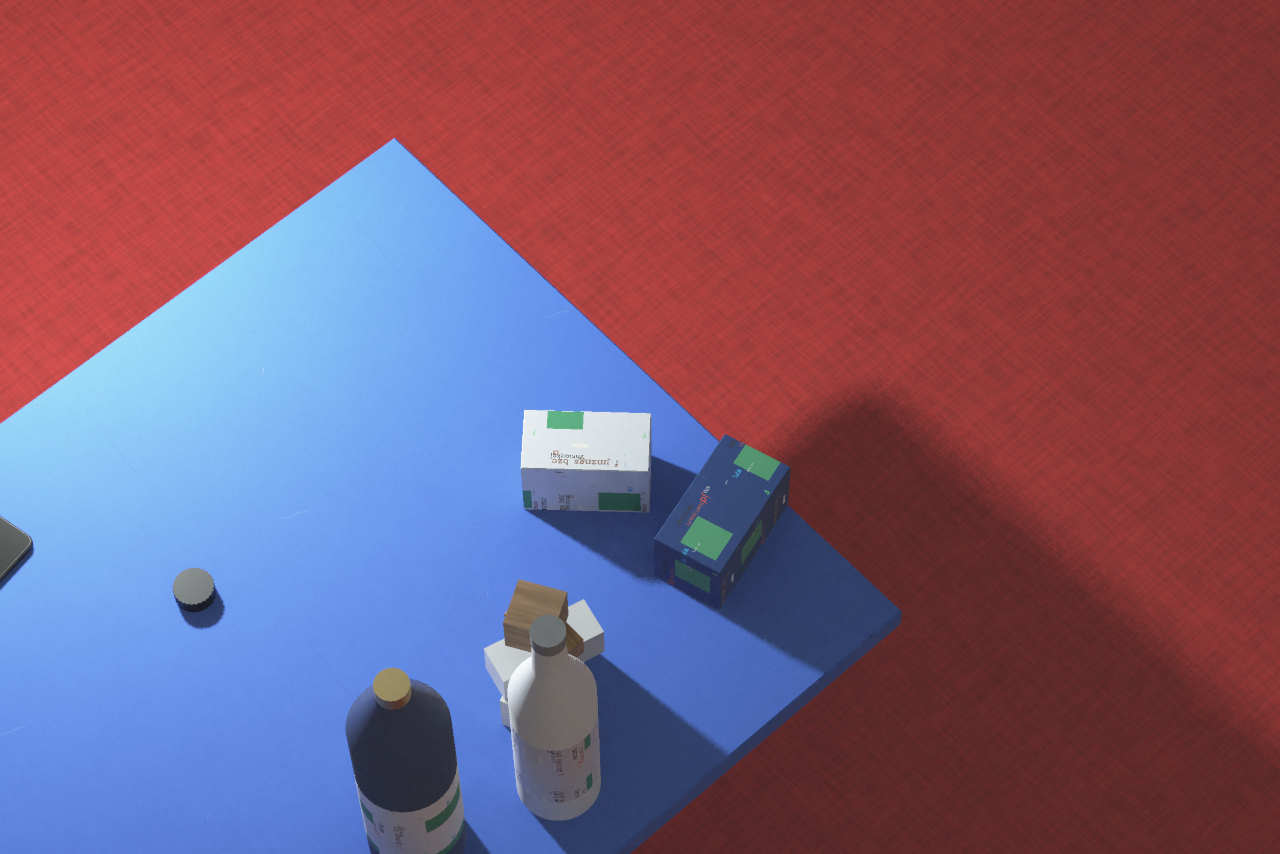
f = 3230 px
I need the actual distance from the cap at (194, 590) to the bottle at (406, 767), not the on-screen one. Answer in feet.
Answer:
1.4
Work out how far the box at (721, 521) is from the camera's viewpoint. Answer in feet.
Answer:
9.7
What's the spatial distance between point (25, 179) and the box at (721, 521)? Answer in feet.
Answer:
4.5
